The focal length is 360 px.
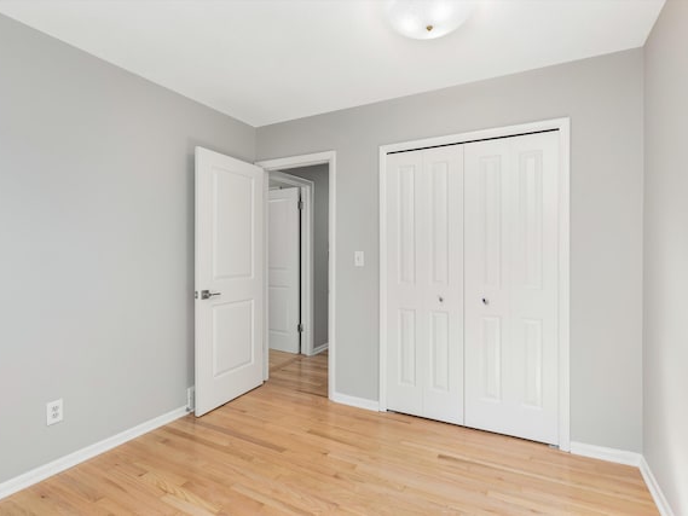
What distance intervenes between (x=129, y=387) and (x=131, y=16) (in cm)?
220

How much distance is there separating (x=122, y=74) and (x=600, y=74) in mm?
2991

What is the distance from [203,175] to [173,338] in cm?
125

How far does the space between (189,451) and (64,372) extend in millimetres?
853

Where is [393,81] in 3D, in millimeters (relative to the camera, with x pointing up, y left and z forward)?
(1230, -347, 2536)

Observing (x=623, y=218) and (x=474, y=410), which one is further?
(x=474, y=410)

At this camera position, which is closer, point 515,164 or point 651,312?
point 651,312

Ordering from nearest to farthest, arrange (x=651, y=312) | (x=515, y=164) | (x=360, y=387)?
(x=651, y=312), (x=515, y=164), (x=360, y=387)

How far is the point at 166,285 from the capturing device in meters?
2.70

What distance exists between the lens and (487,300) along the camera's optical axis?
2.47 meters

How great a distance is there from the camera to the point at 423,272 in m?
2.69

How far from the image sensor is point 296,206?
4.47 meters

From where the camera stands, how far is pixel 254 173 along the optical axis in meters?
3.29

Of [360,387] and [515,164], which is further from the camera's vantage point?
[360,387]

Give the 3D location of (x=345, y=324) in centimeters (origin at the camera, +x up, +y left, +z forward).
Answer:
(-55, -1, 302)

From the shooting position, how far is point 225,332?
299 centimetres

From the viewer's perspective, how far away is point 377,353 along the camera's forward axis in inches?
113

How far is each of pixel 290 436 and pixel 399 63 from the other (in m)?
2.54

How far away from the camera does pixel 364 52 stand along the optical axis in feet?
7.15

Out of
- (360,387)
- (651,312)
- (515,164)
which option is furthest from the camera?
(360,387)

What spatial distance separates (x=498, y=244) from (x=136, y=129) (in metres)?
2.56

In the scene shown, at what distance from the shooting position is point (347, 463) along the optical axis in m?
2.13

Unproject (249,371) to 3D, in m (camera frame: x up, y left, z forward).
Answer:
(-1.01, 0.84, 3.26)
